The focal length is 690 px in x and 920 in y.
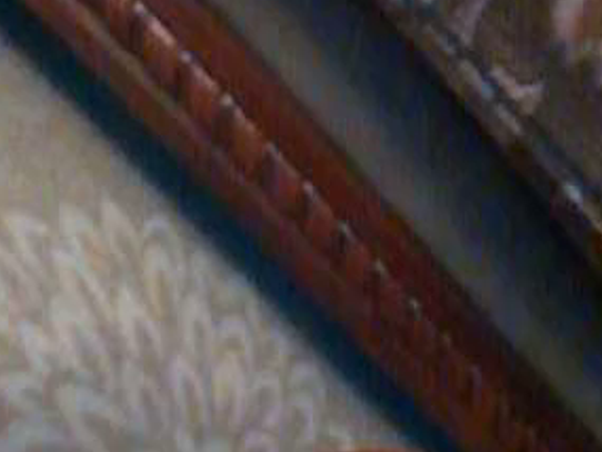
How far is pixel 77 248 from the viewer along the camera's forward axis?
509mm

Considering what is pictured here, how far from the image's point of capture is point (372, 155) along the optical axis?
0.55 metres

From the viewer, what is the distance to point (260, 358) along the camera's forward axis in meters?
0.61

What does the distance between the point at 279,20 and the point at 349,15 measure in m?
0.05

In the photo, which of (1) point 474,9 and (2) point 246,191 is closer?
(1) point 474,9

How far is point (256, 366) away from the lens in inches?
23.82

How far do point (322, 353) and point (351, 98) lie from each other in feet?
0.78

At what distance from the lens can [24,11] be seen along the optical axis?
603 millimetres

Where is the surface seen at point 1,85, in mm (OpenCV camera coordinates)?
(-242, -85, 534)

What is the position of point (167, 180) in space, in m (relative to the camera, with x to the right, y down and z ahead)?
(-0.126, -0.032, 0.637)

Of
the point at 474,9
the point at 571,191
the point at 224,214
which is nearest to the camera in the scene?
the point at 474,9

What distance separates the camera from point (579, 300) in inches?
23.60

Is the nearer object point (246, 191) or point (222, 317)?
point (246, 191)

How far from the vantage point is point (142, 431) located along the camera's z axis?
1.537ft

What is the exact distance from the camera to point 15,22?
586 mm

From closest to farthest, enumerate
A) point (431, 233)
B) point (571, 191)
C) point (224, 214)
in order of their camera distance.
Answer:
point (571, 191), point (431, 233), point (224, 214)

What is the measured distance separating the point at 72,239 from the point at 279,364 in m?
0.22

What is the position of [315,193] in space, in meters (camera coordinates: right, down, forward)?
(0.009, -0.019, 0.549)

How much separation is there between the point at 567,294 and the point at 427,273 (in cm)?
11.7

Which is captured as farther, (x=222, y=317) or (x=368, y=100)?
(x=222, y=317)

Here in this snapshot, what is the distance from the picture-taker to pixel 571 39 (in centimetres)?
41.8

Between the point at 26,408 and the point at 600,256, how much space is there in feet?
1.26

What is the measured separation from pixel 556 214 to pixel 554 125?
0.07 metres
